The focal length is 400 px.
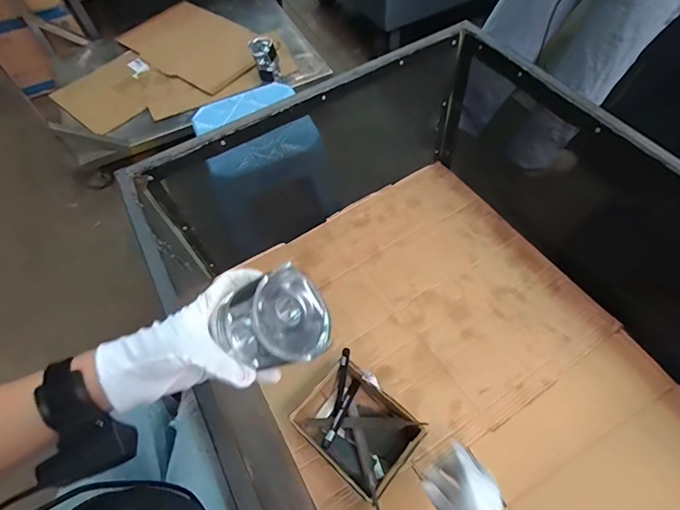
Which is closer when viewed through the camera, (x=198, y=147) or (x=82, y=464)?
(x=82, y=464)

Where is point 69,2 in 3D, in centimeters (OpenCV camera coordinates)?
(-111.8, -104.1, 165.1)

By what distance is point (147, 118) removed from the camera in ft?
4.88

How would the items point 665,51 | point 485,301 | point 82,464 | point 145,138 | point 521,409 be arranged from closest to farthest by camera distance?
point 82,464
point 521,409
point 485,301
point 665,51
point 145,138

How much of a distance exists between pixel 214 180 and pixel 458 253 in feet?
1.96

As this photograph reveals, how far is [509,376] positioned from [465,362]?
0.09 metres

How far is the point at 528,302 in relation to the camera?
0.86m

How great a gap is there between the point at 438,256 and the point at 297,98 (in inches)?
18.63

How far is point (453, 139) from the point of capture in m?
1.04

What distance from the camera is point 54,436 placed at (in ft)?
1.09

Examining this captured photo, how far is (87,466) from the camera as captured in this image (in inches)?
12.87

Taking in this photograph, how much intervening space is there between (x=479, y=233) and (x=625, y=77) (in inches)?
22.53

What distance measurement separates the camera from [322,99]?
2.460 ft

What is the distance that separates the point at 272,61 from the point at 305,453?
1.27 metres

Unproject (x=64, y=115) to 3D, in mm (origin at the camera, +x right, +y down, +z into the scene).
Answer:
(-1109, -562, 1609)

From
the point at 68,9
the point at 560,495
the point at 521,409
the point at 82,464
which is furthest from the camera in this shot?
the point at 68,9

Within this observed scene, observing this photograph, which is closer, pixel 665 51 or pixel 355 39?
pixel 665 51

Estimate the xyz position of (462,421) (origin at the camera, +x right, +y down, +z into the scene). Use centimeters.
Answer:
(23.0, 31.4, 75.3)

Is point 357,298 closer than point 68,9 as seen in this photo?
Yes

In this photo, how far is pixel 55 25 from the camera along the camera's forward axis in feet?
5.53

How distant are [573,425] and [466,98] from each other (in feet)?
3.13

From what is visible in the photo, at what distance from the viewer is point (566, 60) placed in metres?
1.02

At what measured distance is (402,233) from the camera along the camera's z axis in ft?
3.26
